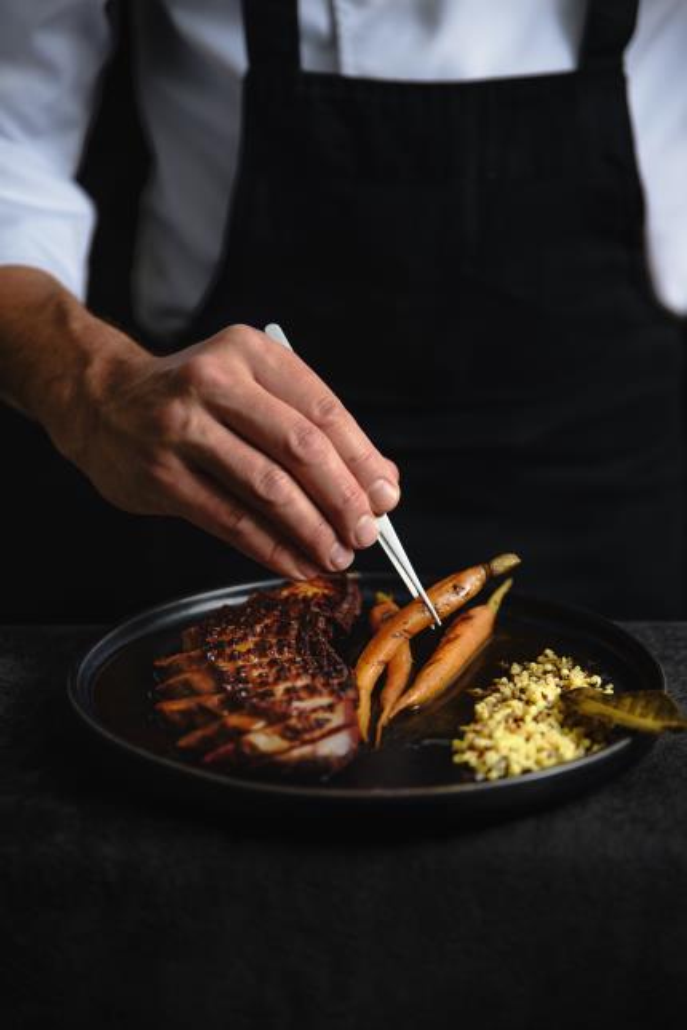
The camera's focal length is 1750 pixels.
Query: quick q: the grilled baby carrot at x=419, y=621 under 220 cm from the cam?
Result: Yes.
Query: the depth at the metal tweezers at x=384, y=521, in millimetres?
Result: 838 mm.
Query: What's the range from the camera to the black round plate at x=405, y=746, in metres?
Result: 0.751 m.
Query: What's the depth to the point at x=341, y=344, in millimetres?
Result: 1055 mm.
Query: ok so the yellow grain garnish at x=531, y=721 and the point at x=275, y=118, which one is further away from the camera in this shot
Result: The point at x=275, y=118.
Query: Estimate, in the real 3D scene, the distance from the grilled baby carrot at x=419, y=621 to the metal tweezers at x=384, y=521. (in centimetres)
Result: 5.8 cm.
